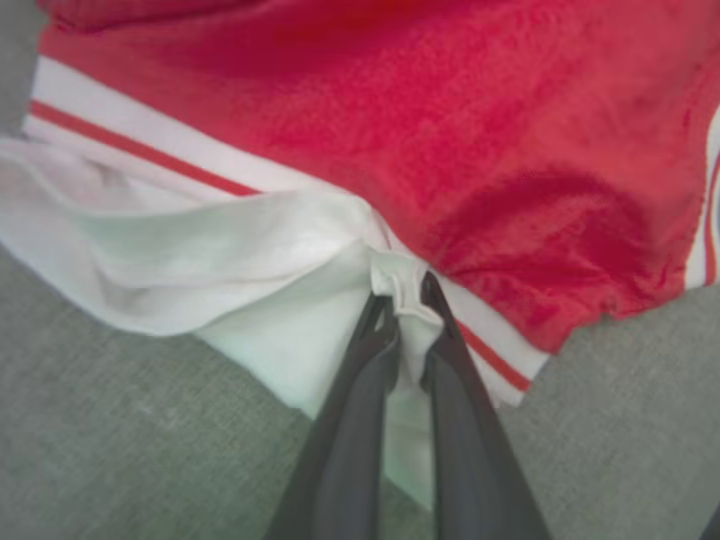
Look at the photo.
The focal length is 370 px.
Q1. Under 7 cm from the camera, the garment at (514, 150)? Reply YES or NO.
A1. NO

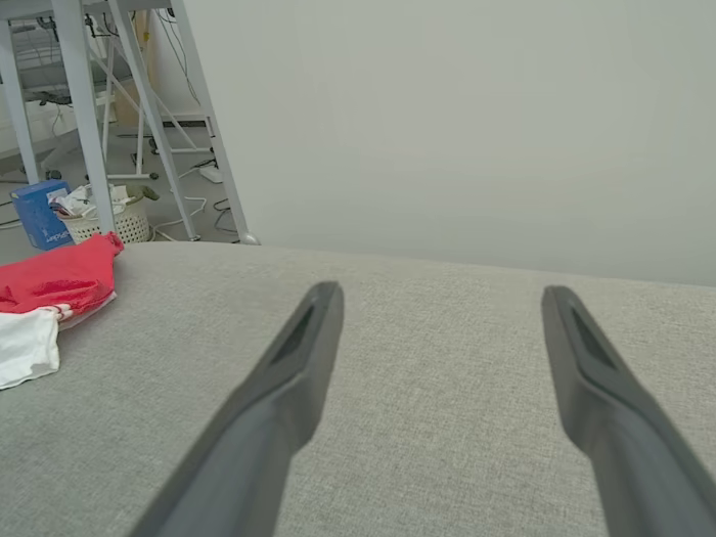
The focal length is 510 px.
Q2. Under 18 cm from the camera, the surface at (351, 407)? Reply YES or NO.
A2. NO

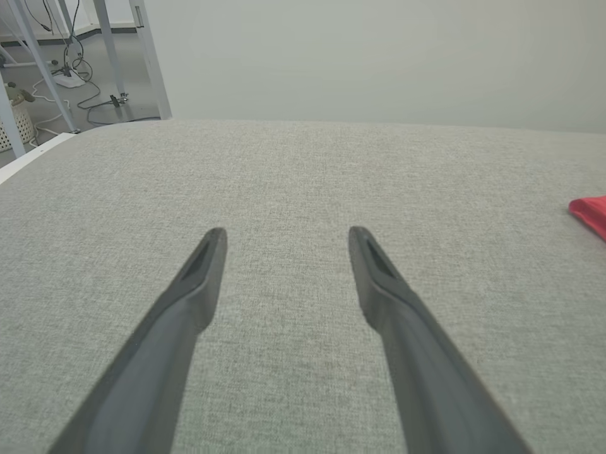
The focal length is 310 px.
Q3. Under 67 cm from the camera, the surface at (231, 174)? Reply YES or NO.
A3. YES

